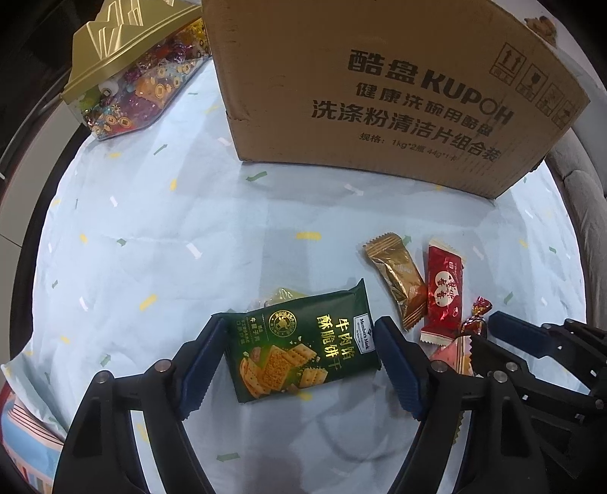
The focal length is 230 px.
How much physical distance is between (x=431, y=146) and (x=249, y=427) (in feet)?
0.678

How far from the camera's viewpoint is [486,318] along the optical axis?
128mm

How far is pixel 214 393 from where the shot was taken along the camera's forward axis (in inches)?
4.50

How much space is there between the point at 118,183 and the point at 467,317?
1.018ft

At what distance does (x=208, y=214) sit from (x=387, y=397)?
166 mm

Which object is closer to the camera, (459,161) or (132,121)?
(459,161)

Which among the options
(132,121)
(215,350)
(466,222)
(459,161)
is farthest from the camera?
(132,121)

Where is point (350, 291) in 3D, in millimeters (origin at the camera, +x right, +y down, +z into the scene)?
(27, 18, 125)

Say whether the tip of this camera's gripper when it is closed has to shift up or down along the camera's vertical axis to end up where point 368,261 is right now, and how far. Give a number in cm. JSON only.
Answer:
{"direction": "up", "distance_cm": 3.3}

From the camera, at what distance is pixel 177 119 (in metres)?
0.187

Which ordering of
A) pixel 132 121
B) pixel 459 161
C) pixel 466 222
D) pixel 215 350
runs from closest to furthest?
pixel 215 350, pixel 459 161, pixel 466 222, pixel 132 121

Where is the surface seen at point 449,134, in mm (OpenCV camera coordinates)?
(92, -76, 108)

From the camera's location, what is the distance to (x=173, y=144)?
0.175m

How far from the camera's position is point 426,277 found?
0.137 meters

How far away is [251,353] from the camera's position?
4.35 inches

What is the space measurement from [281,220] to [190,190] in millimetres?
76

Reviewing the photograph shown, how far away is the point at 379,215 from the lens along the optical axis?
0.151m

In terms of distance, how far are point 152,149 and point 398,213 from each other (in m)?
0.226

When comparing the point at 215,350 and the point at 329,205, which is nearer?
the point at 215,350

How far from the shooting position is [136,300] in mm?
130

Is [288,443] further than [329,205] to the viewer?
No

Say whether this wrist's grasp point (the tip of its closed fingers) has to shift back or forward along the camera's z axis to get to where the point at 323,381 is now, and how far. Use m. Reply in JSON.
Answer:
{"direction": "back", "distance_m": 0.021}

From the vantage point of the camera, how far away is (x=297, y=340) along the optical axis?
0.367 ft

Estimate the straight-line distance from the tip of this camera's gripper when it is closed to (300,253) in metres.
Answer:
0.040

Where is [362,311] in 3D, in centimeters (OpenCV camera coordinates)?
(3.3, 2.8, 11.9)

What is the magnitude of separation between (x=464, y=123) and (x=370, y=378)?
0.529 feet

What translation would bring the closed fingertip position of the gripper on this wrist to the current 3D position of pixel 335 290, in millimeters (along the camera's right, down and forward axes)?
(21, -16, 5)
